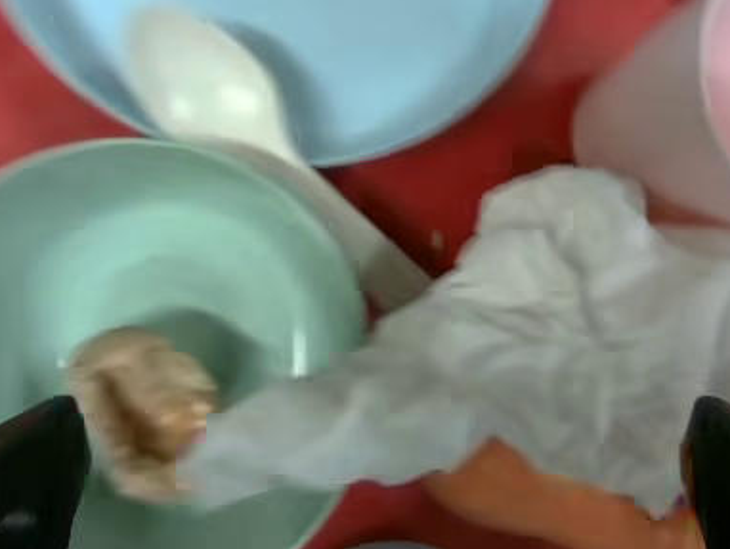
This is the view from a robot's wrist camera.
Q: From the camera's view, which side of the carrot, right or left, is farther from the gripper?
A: right
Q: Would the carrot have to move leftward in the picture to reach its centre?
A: yes
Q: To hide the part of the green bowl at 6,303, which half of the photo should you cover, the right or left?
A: left
